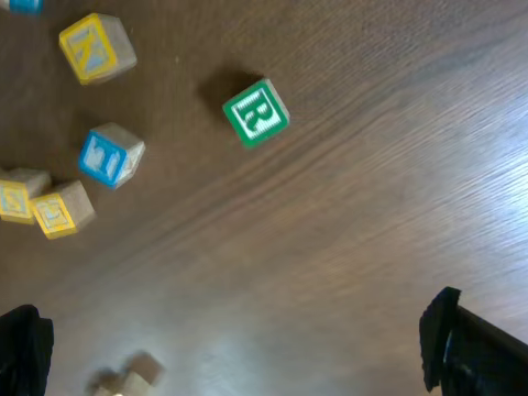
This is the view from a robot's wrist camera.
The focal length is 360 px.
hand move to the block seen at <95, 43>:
Left 8 cm, then up 7 cm, then forward 17 cm.
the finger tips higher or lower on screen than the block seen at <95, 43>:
Lower.
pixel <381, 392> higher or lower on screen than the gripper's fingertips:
Lower.
